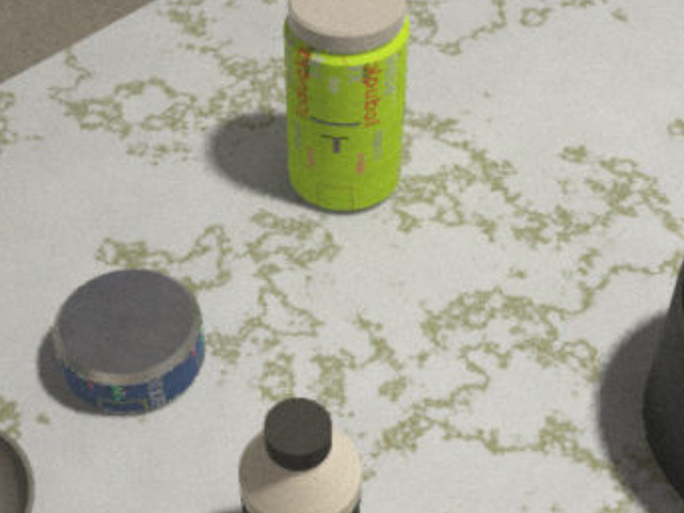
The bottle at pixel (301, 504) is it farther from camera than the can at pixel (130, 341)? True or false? False
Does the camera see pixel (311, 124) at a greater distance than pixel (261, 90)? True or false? False
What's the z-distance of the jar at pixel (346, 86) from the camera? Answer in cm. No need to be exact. 67
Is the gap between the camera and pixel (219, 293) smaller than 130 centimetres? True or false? True
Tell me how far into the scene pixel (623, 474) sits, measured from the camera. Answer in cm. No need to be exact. 63
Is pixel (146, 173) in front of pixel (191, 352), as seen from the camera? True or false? False
